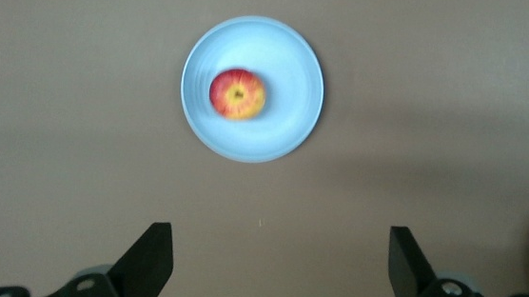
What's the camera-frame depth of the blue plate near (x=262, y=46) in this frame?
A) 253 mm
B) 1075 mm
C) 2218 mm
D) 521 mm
D)
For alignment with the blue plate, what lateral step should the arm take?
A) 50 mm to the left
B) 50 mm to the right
A)
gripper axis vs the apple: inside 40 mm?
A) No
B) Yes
A)
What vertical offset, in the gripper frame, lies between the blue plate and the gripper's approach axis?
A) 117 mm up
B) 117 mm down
A)
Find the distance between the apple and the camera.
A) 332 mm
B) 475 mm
B)
